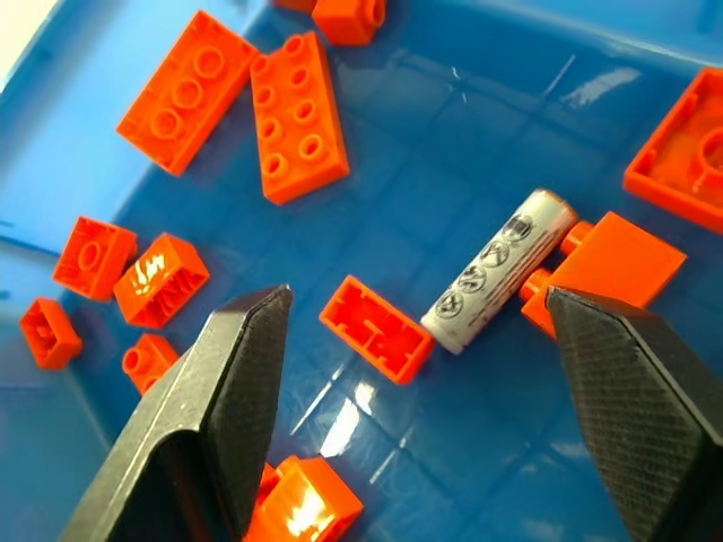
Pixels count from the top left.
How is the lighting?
Bright, with some glare and reflections
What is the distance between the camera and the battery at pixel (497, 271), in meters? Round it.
About 0.12 metres.
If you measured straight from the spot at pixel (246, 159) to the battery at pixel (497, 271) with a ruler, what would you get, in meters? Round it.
About 0.11 metres.
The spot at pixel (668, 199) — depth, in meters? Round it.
About 0.11 metres.
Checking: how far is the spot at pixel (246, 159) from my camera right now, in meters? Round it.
About 0.18 metres.
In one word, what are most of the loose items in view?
Bricks
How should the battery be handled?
Grip gently, don't crush or puncture
